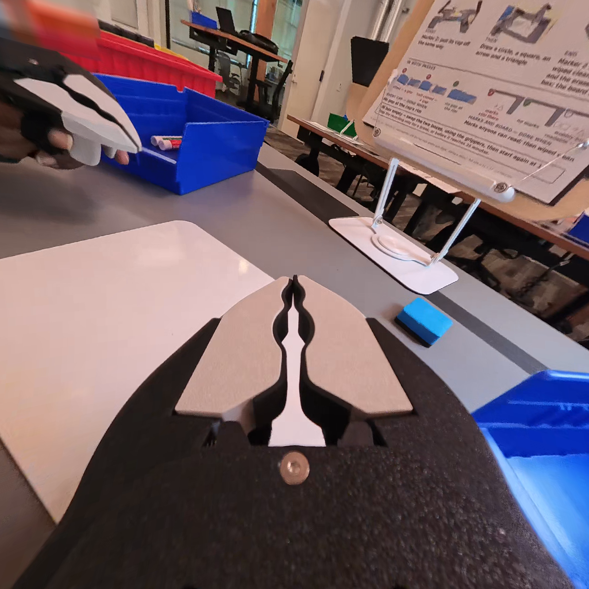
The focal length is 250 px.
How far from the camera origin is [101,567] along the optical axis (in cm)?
3.8

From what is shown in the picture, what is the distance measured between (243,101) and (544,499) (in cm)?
396.5

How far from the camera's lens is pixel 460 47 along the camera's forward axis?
32.1 centimetres

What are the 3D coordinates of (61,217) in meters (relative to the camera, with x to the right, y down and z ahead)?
(-0.256, -0.085, 0.272)

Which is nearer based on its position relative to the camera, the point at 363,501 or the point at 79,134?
the point at 363,501

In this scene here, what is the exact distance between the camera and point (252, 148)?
52.2 cm

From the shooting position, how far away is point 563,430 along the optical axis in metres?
0.185

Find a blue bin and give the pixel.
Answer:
(204, 153)

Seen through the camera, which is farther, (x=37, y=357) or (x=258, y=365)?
(x=37, y=357)

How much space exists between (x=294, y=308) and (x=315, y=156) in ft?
8.524

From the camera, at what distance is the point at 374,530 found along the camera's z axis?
4.2cm

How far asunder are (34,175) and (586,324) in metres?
3.356

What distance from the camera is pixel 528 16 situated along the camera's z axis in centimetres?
28.0

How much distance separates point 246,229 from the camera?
36.8 cm

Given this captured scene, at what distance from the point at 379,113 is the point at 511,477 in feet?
1.499

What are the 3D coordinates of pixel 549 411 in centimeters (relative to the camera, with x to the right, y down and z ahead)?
(16.7, 7.7, 16.2)

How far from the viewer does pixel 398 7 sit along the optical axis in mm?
3688

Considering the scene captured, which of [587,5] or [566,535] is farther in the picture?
[587,5]

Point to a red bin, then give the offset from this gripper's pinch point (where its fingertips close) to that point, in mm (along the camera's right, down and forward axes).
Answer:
(153, 64), offset (-363, -583, 491)
